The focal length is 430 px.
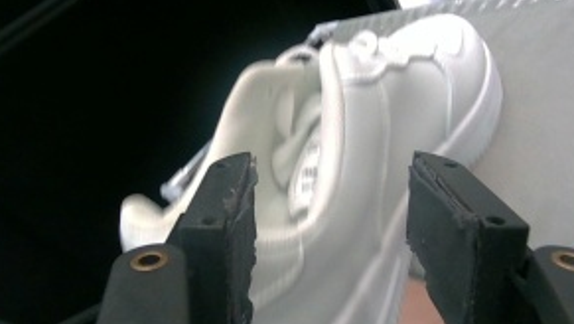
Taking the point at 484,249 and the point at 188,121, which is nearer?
the point at 484,249

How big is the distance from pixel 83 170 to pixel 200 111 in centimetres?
37.7

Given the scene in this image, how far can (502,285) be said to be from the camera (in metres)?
0.073

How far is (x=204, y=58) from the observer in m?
1.324

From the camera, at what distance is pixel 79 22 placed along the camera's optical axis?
1.117 metres

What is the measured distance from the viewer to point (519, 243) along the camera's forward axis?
0.071m

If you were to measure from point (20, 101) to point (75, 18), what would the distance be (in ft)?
0.828

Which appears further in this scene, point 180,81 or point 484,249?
point 180,81

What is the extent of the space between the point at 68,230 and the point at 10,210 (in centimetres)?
15.0

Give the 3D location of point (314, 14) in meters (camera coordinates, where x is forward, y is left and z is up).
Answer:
(1.500, -0.097, 0.515)

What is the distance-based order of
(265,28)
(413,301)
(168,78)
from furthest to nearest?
(265,28)
(168,78)
(413,301)

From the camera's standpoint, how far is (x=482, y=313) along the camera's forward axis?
0.243ft

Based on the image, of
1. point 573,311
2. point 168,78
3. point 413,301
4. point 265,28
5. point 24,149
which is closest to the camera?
point 573,311

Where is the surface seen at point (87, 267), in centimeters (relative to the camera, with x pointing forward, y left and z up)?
(124.0, 57.2, -30.4)

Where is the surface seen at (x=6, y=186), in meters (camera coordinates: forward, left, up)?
(1.094, 0.710, -0.063)

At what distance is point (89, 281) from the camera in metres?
1.247

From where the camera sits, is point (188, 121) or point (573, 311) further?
point (188, 121)

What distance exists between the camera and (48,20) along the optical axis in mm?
1070

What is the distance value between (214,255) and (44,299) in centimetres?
133.3

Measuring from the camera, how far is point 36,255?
3.792ft

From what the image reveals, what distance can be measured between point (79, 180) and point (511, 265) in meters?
1.276

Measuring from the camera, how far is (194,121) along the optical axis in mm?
1345

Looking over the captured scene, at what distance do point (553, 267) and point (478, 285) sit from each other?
0.041 feet
